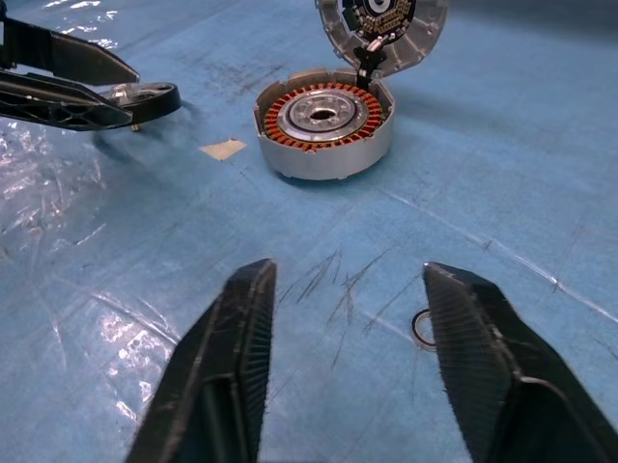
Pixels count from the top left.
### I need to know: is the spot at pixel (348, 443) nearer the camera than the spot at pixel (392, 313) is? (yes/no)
yes

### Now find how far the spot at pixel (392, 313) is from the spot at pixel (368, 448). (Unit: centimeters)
Approximately 6.1 centimeters.

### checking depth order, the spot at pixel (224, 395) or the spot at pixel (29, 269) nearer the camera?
The spot at pixel (224, 395) is the nearer one.

